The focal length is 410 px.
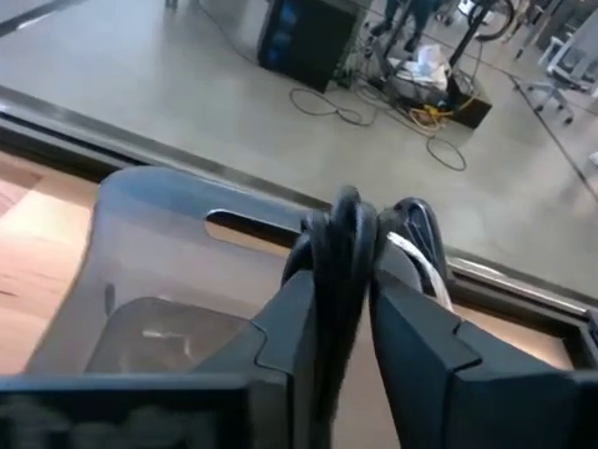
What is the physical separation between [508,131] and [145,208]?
3510 millimetres

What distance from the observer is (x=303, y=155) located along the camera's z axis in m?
2.021

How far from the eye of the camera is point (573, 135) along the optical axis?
3.468 meters

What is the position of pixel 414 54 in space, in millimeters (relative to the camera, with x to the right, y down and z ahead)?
(886, -1303, 3063)

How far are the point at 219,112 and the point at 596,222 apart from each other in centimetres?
243.0

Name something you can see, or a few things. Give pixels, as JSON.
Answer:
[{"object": "grey bin", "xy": [158, 255]}, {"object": "bundled black cable", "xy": [348, 237]}]

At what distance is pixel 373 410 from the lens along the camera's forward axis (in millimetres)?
210

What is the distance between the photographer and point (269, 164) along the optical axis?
188.2cm

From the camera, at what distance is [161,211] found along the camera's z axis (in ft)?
0.586

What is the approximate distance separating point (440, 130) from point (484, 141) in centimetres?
36.5

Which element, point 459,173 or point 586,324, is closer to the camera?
point 586,324

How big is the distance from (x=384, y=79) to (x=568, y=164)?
5.316 feet

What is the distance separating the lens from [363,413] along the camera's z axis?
208 mm

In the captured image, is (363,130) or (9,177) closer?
(9,177)

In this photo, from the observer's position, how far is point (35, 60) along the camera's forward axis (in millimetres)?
1798

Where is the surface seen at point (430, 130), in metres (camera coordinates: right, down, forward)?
(0.890, -0.635, 2.706)

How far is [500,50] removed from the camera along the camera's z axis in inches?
167.25

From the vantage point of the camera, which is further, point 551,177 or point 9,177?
point 551,177
